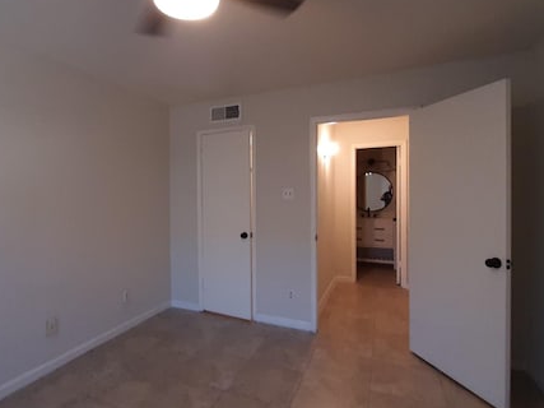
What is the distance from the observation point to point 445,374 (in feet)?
7.98

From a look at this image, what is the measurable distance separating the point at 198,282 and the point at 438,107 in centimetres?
277

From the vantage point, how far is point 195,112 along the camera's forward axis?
3.38m

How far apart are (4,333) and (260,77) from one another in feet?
8.90

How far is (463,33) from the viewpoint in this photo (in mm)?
2176

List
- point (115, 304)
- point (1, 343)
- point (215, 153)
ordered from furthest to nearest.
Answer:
point (215, 153) > point (115, 304) > point (1, 343)

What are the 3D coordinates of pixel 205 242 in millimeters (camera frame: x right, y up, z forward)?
(-776, -439, 3435)

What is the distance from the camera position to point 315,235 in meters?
3.04

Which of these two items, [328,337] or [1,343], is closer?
[1,343]

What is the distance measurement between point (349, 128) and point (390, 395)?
353 cm

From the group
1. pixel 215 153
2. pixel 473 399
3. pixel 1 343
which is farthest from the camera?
pixel 215 153

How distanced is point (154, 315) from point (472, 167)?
10.2ft

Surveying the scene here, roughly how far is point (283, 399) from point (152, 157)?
2.51 m

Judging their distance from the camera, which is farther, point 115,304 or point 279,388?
point 115,304

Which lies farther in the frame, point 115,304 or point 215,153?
point 215,153

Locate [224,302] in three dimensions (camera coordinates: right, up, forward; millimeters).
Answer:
(-547, -1081, 3363)

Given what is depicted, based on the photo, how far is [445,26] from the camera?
206 centimetres

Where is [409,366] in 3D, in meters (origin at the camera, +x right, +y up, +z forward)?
(1.01, -1.24, 2.54)

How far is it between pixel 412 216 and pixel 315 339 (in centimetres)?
137

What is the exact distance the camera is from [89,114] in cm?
244

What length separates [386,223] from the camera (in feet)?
19.7

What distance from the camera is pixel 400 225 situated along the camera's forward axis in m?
4.95

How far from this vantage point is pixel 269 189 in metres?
3.17
